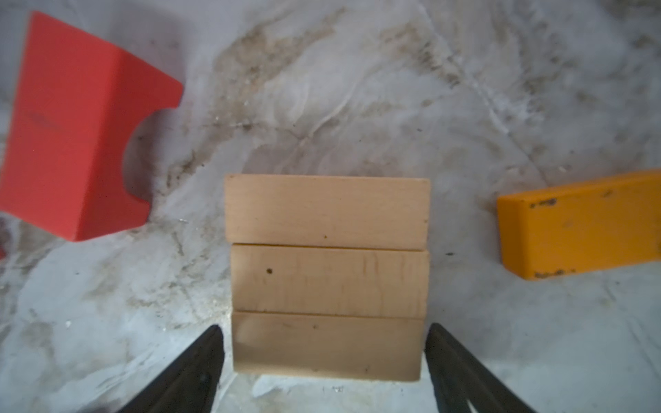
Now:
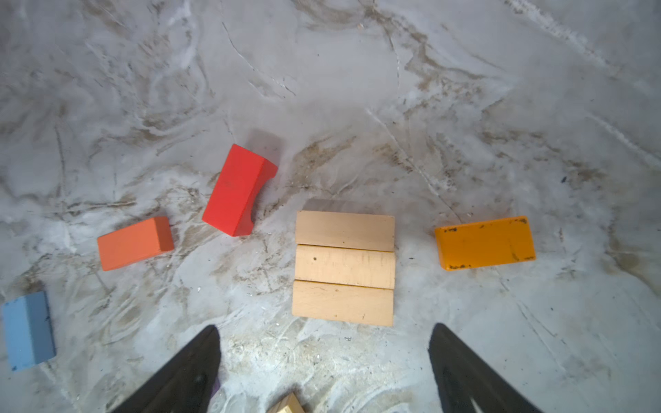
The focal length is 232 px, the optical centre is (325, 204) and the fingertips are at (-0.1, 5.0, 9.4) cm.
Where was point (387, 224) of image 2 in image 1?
[414, 197]
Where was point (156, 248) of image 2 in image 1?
out of view
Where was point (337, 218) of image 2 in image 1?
[311, 188]
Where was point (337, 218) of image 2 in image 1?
[309, 187]
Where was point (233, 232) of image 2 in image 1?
[75, 234]
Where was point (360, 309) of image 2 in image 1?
[361, 358]
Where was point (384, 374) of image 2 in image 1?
out of view
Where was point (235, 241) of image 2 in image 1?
[120, 237]
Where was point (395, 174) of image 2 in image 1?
[424, 91]
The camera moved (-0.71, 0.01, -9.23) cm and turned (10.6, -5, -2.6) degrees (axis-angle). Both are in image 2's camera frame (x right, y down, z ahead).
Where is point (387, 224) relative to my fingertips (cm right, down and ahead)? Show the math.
In image 1: (414, 197)
Lens distortion: small
Corrected for the turn = (414, 197) rotated by (-10.6, 5, 2.6) degrees = (439, 246)
Disparity in x = 439 - 387 = 52 px
Pixels from centre = 439 - 325 = 114 px
Depth = (focal length * move right - pixels from centre * move ahead) / disparity = (232 * (-0.71) - 114 * (-9.23)) / 52 = (-164.72 - (-1052.22)) / 52 = 887.5 / 52 = 17.1 cm
Right of the camera = (x - centre x) * depth / focal length = (387 - 325) * 17.1 / 232 = 4.6 cm
Down from the camera = (y - centre y) * depth / focal length = (224 - 204) * 17.1 / 232 = 1.5 cm
Offset = (right, down, depth) - fingertips = (4.6, 1.5, 17.1) - (-0.1, 5.0, 9.4) = (4.7, -3.5, 7.7) cm
Between the fingers? no
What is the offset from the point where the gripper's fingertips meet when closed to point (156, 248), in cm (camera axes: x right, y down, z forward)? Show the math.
In image 1: out of view, so can't triangulate
Depth ≈ 19.6 cm
Right of the camera ≈ -14.3 cm
Down from the camera ≈ 3.5 cm
Offset = (right, down, depth) - fingertips = (-14.3, 3.5, 19.6) - (-0.1, 5.0, 9.4) = (-14.2, -1.5, 10.2) cm
Between the fingers? no
